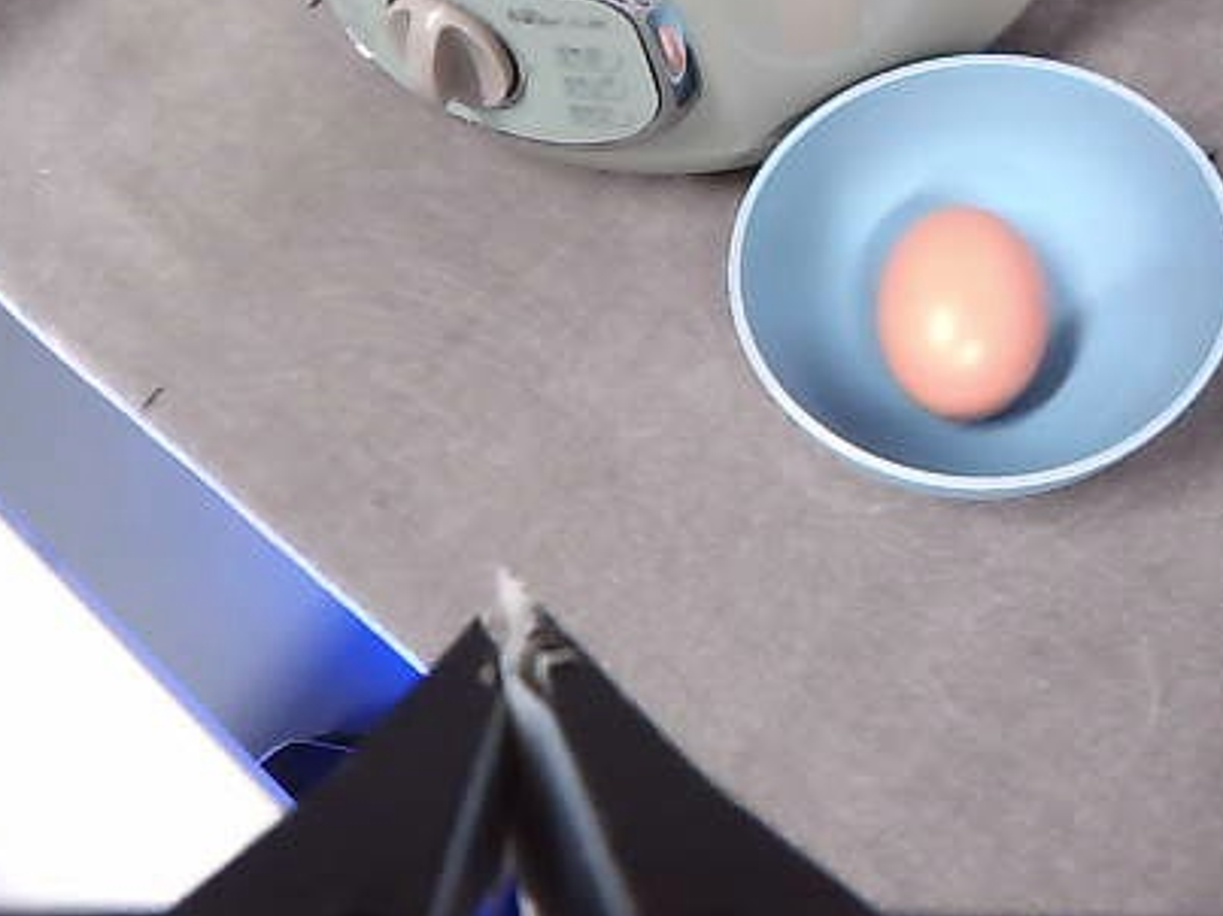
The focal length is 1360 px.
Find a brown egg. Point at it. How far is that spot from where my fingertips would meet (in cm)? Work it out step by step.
Where the fingertips would meet: at (514, 647), depth ≈ 13.4 cm
Brown egg: at (960, 295), depth ≈ 35.0 cm
Forward = object depth - fingertip depth = 35.0 - 13.4 = 21.6 cm
Right of the fingertips ≈ 11.4 cm
Down from the fingertips ≈ -4.8 cm
Total distance = sqrt(forward^2 + right^2 + down^2) = sqrt(21.6^2 + 11.4^2 + (-4.8)^2) = 24.9 cm
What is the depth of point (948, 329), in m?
0.350
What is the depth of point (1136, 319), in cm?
35.8
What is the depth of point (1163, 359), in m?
0.344
